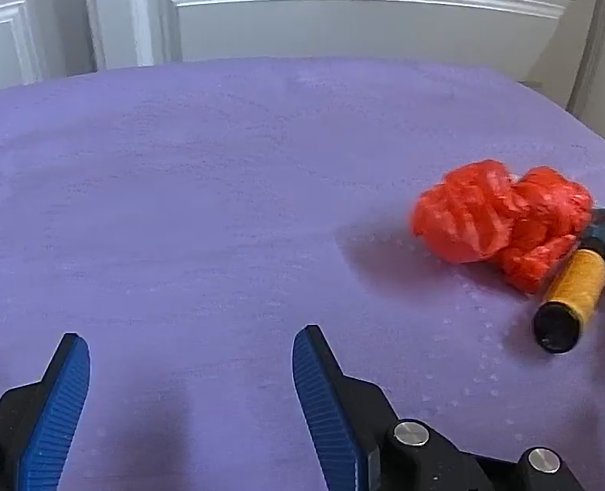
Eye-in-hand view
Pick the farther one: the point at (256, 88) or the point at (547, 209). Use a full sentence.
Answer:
Seen from the camera, of the point at (256, 88) and the point at (547, 209) the further one is the point at (256, 88).
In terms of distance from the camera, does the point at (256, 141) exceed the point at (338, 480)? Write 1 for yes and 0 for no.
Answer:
1
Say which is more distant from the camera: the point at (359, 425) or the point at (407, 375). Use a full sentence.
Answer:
Of the point at (359, 425) and the point at (407, 375), the one with the larger depth is the point at (407, 375).
